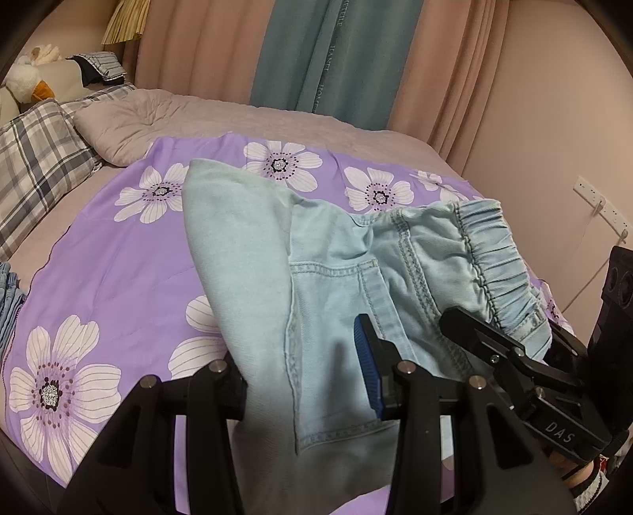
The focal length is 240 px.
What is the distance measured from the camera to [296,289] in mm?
125

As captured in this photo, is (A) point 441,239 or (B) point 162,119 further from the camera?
(B) point 162,119

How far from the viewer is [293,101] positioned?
3.671ft

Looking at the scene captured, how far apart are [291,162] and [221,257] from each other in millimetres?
573

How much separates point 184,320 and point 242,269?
9.45 inches

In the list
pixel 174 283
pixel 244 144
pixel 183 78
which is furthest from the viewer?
pixel 183 78

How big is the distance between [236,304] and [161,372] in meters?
0.223

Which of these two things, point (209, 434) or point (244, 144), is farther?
point (244, 144)

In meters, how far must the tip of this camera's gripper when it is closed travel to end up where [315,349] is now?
0.016

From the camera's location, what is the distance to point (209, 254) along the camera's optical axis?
0.092 m

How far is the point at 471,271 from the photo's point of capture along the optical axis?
0.416ft

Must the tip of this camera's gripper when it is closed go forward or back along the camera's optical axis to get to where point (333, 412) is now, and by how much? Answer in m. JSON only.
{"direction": "back", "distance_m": 0.026}

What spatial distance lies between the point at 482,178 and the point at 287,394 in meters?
1.733

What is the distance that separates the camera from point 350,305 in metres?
0.140

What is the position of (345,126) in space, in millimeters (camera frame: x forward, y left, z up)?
(1106, -137, 676)

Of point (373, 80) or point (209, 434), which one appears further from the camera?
point (373, 80)

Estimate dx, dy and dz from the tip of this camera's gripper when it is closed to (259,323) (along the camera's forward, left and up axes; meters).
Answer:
(-0.045, 0.022, 0.011)

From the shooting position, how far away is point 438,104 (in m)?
1.133

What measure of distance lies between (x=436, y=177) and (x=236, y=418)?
97.9 cm

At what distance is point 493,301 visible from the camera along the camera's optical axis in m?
0.114

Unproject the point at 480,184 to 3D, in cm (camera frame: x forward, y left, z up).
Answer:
(130.8, -108.3, 49.3)

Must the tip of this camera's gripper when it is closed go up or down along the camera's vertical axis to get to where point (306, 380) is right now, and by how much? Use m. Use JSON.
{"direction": "down", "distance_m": 0.026}

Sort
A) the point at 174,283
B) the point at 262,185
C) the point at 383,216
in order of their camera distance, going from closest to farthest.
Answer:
the point at 262,185 → the point at 383,216 → the point at 174,283

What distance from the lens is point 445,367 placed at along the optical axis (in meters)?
0.123

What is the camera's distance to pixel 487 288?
0.388 feet

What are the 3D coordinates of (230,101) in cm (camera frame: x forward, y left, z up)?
(106.5, 48.3, 86.0)

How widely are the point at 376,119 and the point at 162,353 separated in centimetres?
144.6
